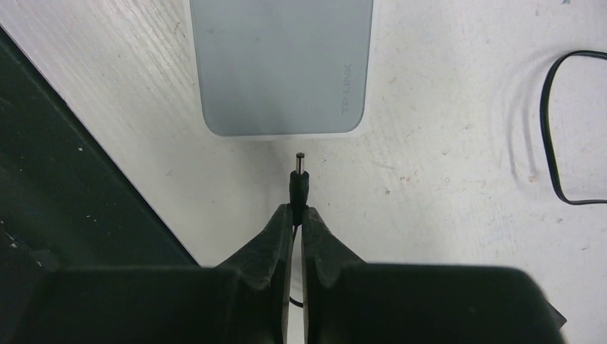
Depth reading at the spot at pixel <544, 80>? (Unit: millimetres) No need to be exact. 162 millimeters
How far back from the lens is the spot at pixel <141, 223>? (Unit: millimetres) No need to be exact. 165 millimeters
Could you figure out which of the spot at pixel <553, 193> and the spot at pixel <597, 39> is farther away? the spot at pixel <553, 193>
